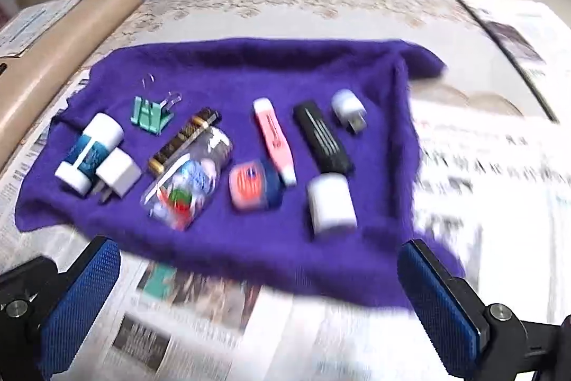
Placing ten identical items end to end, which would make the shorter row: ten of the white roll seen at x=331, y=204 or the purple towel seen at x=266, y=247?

the white roll

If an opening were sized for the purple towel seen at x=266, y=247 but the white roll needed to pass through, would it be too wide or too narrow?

too wide

